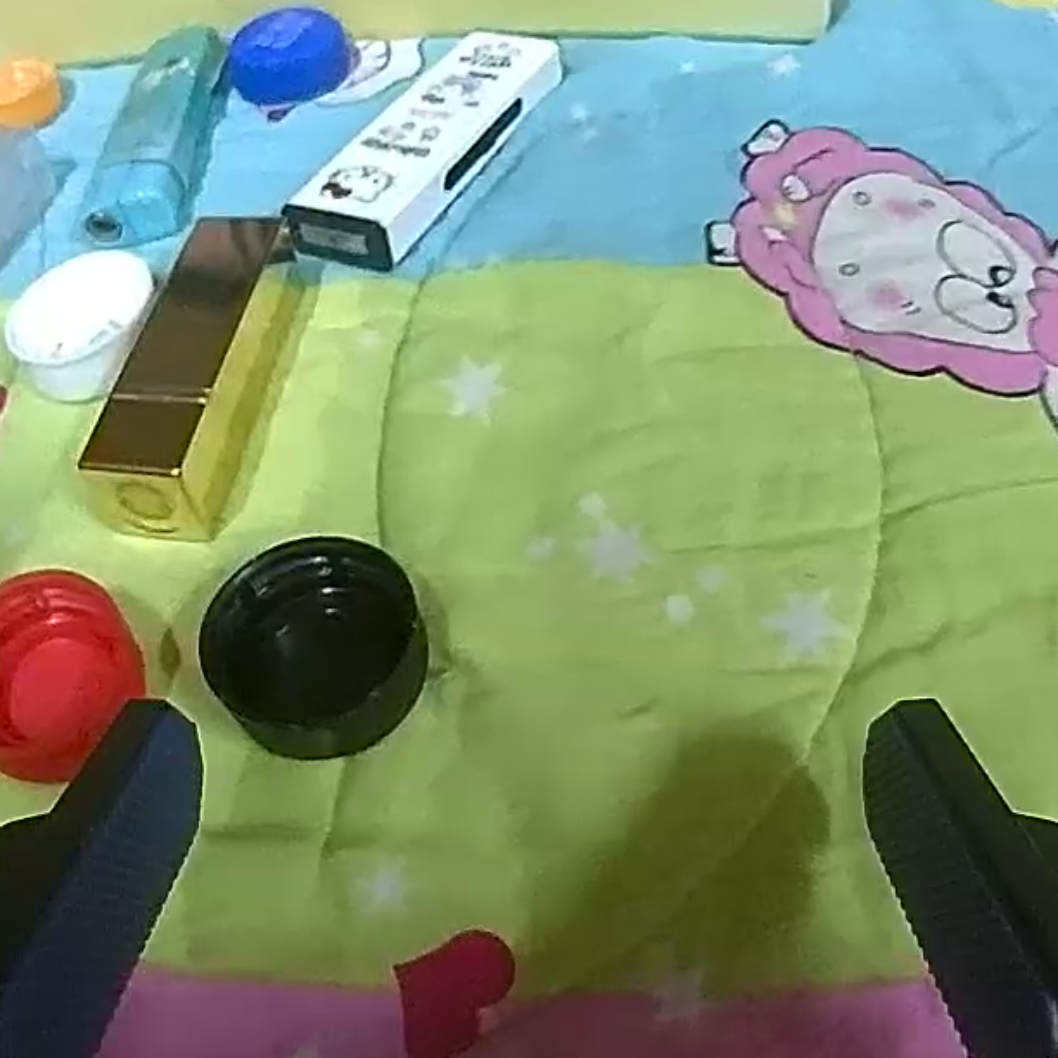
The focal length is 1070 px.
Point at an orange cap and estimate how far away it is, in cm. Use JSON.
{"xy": [18, 90], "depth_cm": 25.7}
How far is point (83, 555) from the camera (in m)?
0.163
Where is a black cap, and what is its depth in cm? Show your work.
Pixel: (315, 637)
Opposite edges: (237, 720), (402, 571)
Span in pixels = sqrt((402 - 237)^2 + (720 - 571)^2) = 222 px
True span ≈ 3.0 cm
Depth = focal length * true span / span in pixels = 1070 * 3.0 / 222 = 14.5 cm
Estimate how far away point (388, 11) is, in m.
0.262
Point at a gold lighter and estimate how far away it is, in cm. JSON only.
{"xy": [161, 457], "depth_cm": 15.4}
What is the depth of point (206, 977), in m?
0.117
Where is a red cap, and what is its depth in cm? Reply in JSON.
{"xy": [37, 668], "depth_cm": 14.6}
